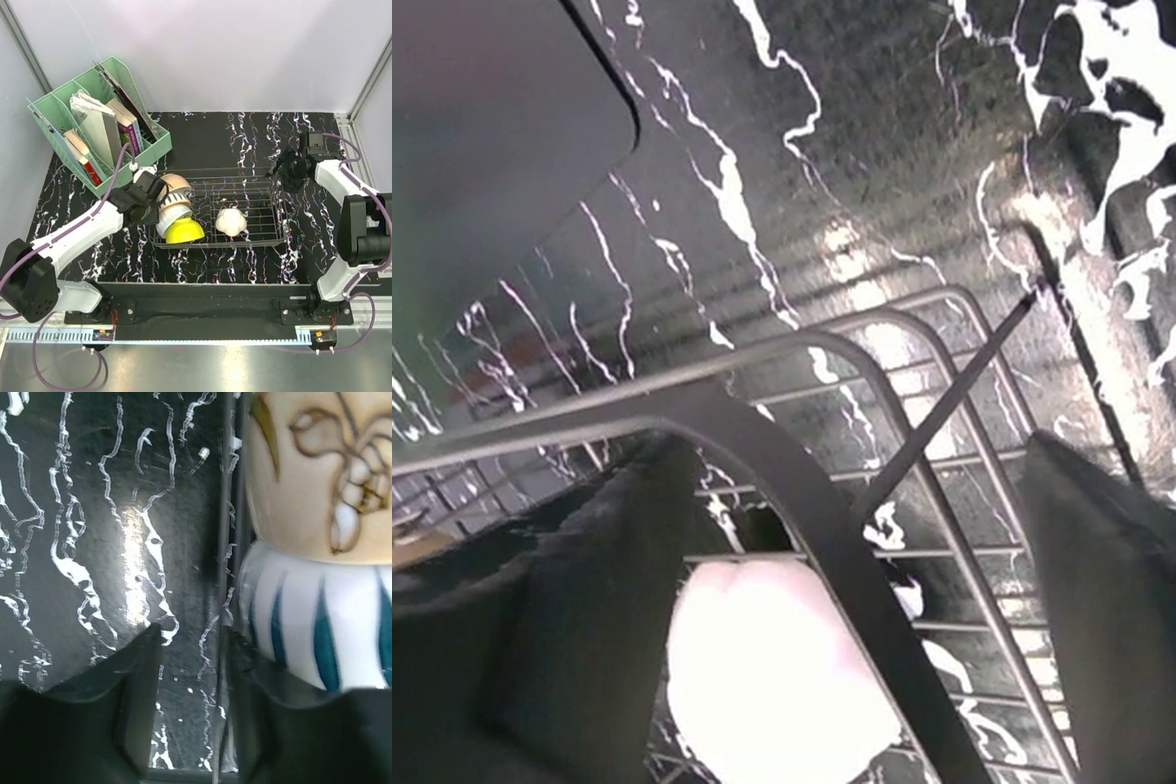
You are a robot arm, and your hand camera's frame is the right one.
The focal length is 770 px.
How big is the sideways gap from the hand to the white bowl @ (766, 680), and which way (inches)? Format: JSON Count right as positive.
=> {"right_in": -1.2}
